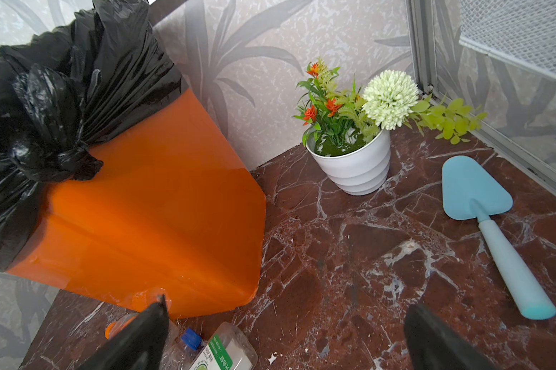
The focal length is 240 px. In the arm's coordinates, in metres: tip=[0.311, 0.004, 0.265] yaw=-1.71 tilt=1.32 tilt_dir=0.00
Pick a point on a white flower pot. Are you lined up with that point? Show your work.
White flower pot: pixel (353, 168)
Where the gripper would land if it went straight down: below the image
Offset right in the image ~ 0.033 m
Offset up in the image ~ 0.231 m
Image right, in the arm's axes = (cos(yaw), sin(yaw)) = (cos(-1.71), sin(-1.71)) = (-0.139, -0.990)
Image up, in the arm's axes = (-sin(yaw), cos(yaw)) = (0.990, -0.139)
Move = offset right * image right + offset up * image up = 0.033 * (-0.139, -0.990) + 0.231 * (0.990, -0.139) = (0.224, -0.065) m
Goal = tip + move = (0.311, 0.004) + (0.224, -0.065) = (0.535, -0.061) m
Length of the move = sqrt(0.224**2 + (-0.065)**2) = 0.233 m
Lined up (within 0.02 m)? 0.233 >= 0.02, so no
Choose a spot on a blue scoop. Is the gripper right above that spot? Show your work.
Blue scoop: pixel (479, 202)
Where the gripper would land if it went straight down: below the image
Offset right in the image ~ 0.169 m
Offset up in the image ~ 0.176 m
Image right, in the arm's axes = (cos(yaw), sin(yaw)) = (cos(-1.71), sin(-1.71)) = (-0.139, -0.990)
Image up, in the arm's axes = (-sin(yaw), cos(yaw)) = (0.990, -0.139)
Move = offset right * image right + offset up * image up = 0.169 * (-0.139, -0.990) + 0.176 * (0.990, -0.139) = (0.151, -0.192) m
Goal = tip + move = (0.311, 0.004) + (0.151, -0.192) = (0.462, -0.188) m
Length of the move = sqrt(0.151**2 + (-0.192)**2) = 0.244 m
Lined up (within 0.02 m)? 0.244 >= 0.02, so no
